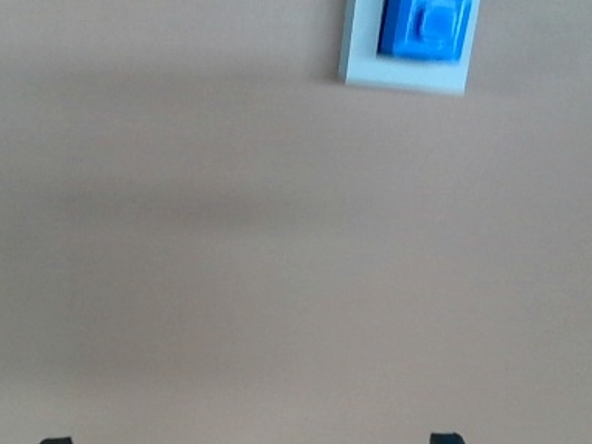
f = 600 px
### What is the depth value of the spot at <365, 134>? No need to be exact.
54 cm

### Who is nearer to the camera, the spot at <415, 413> or the spot at <201, 104>?
The spot at <201, 104>

### how far apart the spot at <365, 134> and the spot at <415, 413>
No need to be exact.
30 cm

### What is the depth value of the spot at <196, 59>? No need to be exact.
52 cm

